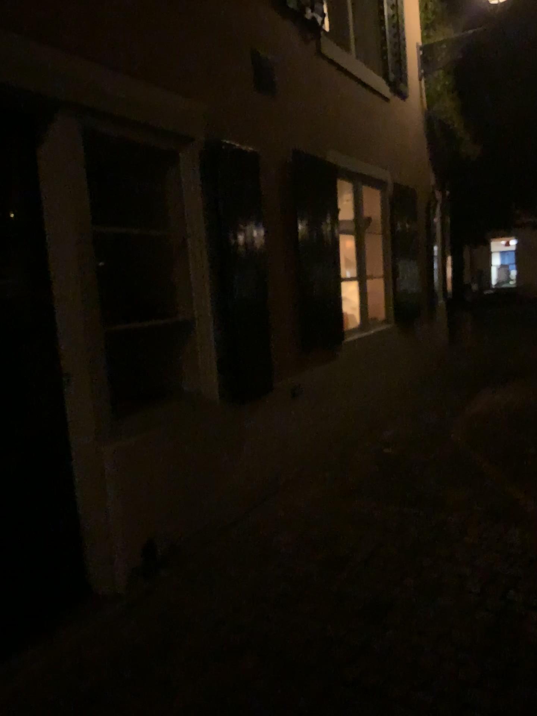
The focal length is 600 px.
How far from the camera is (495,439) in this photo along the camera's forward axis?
472cm

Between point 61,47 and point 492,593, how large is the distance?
3.04 meters

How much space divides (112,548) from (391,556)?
4.58ft

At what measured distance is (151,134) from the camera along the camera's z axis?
3131 millimetres

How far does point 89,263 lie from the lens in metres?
2.78

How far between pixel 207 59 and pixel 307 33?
71.1 inches

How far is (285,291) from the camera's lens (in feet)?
14.1

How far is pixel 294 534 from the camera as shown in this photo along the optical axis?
3.39 metres

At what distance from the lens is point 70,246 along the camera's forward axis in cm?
270

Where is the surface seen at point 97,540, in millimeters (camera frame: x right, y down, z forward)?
(-797, 892, 2836)

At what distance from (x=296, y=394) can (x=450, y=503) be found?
4.31 feet

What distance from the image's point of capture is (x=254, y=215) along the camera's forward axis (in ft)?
11.9

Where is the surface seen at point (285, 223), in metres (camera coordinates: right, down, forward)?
(0.13, -0.90, 4.31)

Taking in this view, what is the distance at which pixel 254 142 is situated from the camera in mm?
3969

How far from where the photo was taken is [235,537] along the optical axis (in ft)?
11.2

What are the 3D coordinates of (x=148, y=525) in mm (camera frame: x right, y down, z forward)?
(-583, 861, 2955)

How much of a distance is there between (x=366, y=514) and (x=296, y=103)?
305cm

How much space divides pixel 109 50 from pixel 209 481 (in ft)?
7.43
